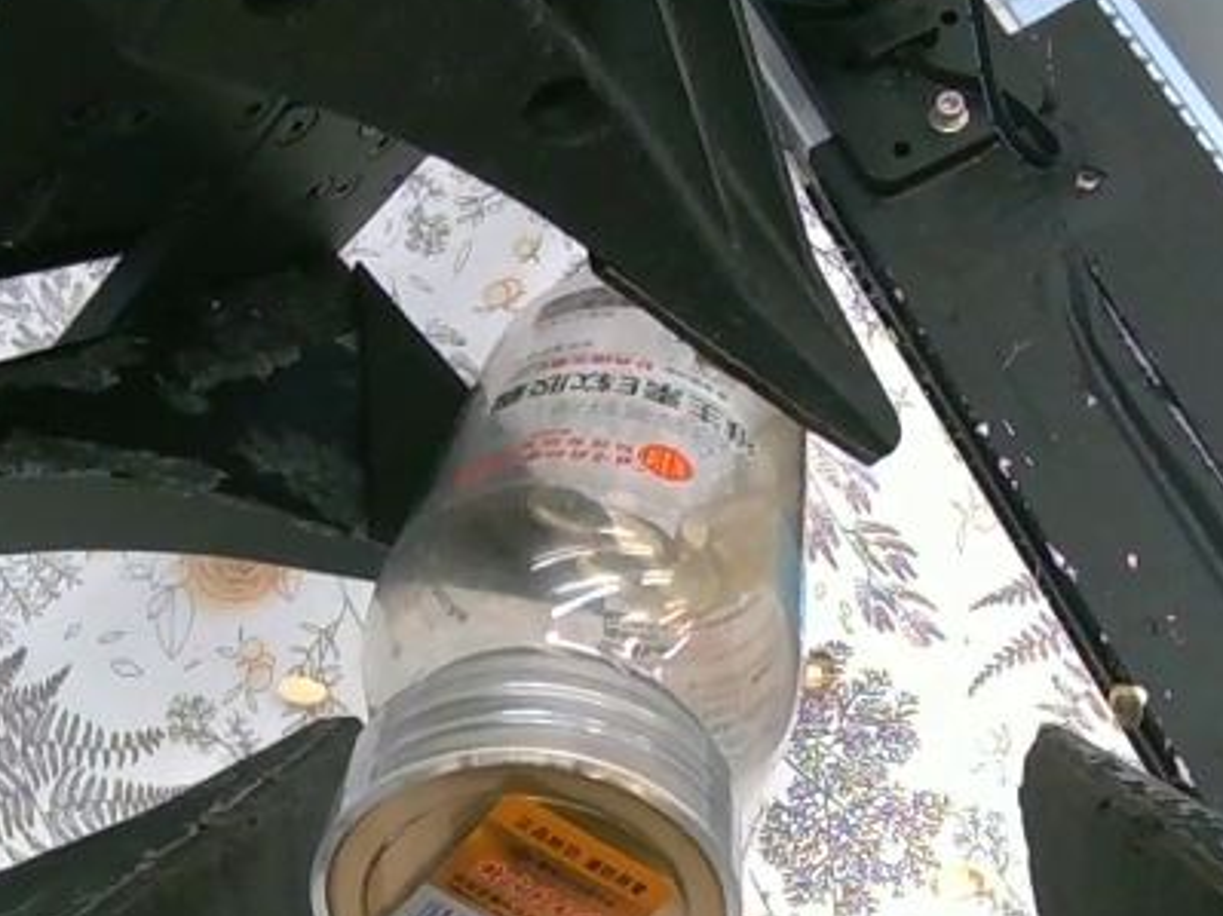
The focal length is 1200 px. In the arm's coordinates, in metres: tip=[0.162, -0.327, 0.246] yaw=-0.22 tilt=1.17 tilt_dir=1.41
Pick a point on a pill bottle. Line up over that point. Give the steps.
Pill bottle: at (586, 605)
Spot straight below the gripper: (687, 757)
Gap right in the picture: about -0.006 m
Gap up in the picture: about 0.010 m
Picture right, in the arm's axes = (cos(yaw), sin(yaw)) = (cos(-0.22), sin(-0.22)) = (0.976, -0.218)
Picture up, in the arm's axes = (-sin(yaw), cos(yaw)) = (0.218, 0.976)
Move = gap right * picture right + gap up * picture up = -0.006 * (0.976, -0.218) + 0.010 * (0.218, 0.976) = (-0.004, 0.011) m
New position = tip + move = (0.162, -0.327) + (-0.004, 0.011) = (0.158, -0.316) m
Length of the move = sqrt((-0.004)^2 + 0.011^2) = 0.012 m
Lined up before moving (within 0.02 m)? 0.012 < 0.02, so yes
